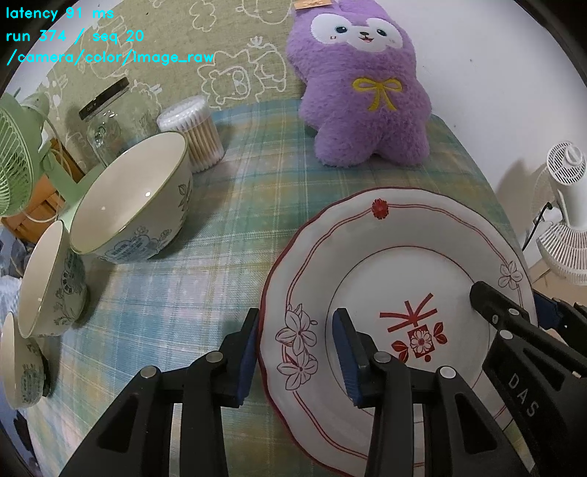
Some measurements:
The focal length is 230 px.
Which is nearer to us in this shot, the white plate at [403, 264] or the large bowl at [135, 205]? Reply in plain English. Should be the white plate.
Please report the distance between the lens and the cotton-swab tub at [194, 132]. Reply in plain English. 0.181 m from the camera.
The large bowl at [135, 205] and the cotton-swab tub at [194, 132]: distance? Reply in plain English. Around 0.091 m, point to point.
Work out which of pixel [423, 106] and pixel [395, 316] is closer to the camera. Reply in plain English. Pixel [395, 316] is closer to the camera.
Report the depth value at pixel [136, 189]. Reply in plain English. Roughly 0.166 m.
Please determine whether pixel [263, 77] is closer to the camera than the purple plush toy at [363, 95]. no
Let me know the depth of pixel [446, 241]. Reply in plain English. About 0.131 m from the camera.
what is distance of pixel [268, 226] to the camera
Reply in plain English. 0.173 m.
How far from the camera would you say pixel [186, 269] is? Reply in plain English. I'd estimate 0.163 m.
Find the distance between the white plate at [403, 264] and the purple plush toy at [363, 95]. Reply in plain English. Estimated: 0.138 m.
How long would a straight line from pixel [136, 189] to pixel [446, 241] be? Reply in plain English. 0.261 m or so.
